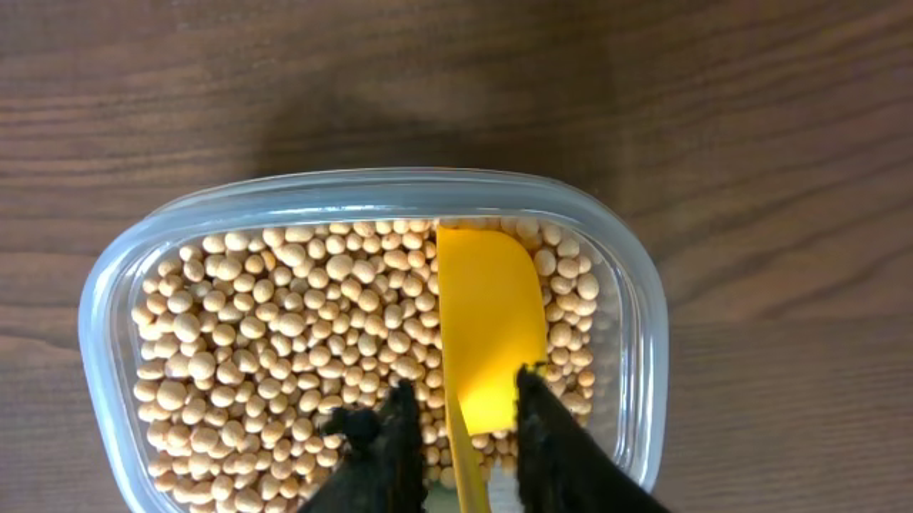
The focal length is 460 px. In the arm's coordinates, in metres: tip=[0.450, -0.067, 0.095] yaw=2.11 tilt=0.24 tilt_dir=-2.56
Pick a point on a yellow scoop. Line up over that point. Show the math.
Yellow scoop: at (492, 314)
Going straight down, the gripper lands at: (453, 354)
Gap right in the picture ≈ 0.011 m
Gap up in the picture ≈ 0.011 m
Picture right, in the arm's axes = (cos(yaw), sin(yaw)) = (cos(2.11), sin(2.11)) = (-0.513, 0.858)
Picture up, in the arm's axes = (-sin(yaw), cos(yaw)) = (-0.858, -0.513)
Move = gap right × picture right + gap up × picture up = 0.011 × (-0.513, 0.858) + 0.011 × (-0.858, -0.513) = (-0.015, 0.004) m
Target = tip + move = (0.450, -0.067) + (-0.015, 0.004) = (0.435, -0.063) m
Length of the move = √((-0.015)² + 0.004²) = 0.016 m
Lined up before the move (within 0.02 m)? 0.016 < 0.02, so yes
